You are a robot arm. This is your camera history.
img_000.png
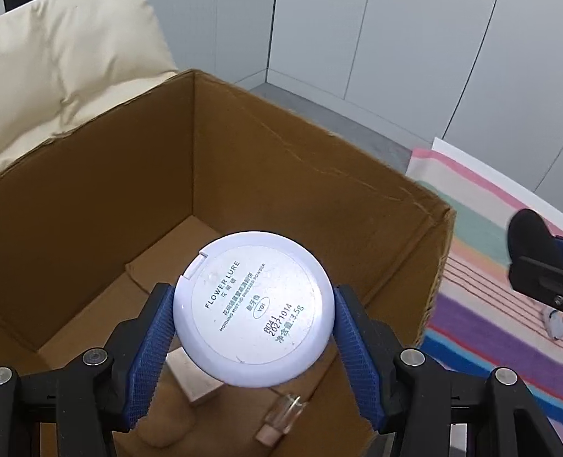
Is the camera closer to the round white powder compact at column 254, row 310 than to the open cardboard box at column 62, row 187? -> yes
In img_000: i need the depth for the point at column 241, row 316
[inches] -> around 4 in
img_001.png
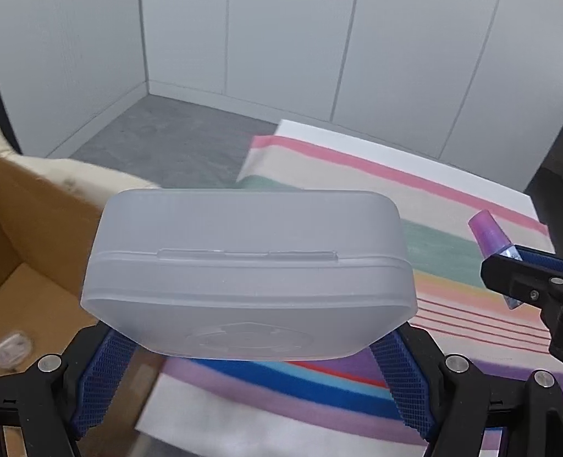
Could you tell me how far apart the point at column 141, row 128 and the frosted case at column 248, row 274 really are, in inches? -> around 56 in
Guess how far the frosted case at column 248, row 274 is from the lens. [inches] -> around 3 in
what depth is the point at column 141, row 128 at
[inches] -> around 51 in
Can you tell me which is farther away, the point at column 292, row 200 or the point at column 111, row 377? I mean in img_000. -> the point at column 292, row 200
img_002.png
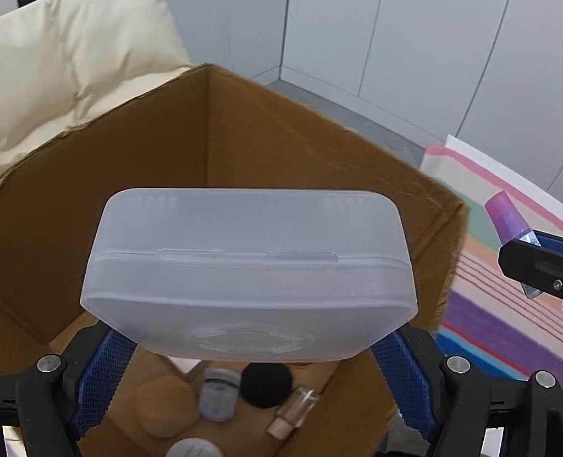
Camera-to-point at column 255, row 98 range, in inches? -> around 12 in
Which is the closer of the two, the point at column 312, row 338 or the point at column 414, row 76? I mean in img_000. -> the point at column 312, row 338
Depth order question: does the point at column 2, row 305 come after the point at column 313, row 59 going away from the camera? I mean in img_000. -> no
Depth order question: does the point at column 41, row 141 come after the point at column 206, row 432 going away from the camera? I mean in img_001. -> yes
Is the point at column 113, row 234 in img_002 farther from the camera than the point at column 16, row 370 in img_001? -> no
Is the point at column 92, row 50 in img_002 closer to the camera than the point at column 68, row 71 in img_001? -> yes
